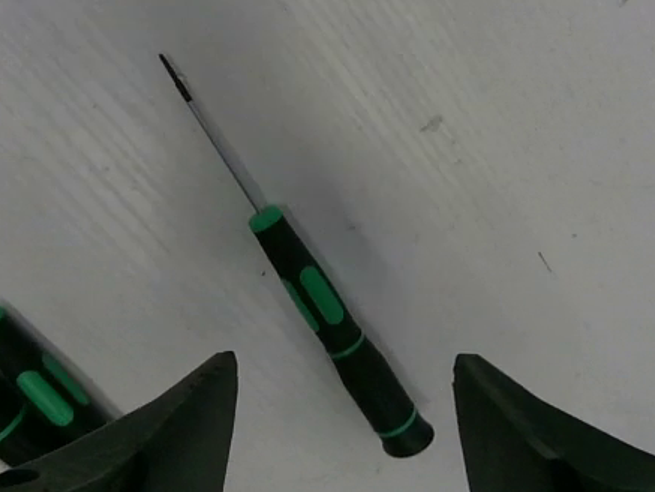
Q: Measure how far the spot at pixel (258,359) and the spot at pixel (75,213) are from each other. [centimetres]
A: 7.1 cm.
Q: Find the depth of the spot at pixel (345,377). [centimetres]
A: 18.6 cm.
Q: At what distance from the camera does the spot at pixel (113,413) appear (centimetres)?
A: 19.2 cm.
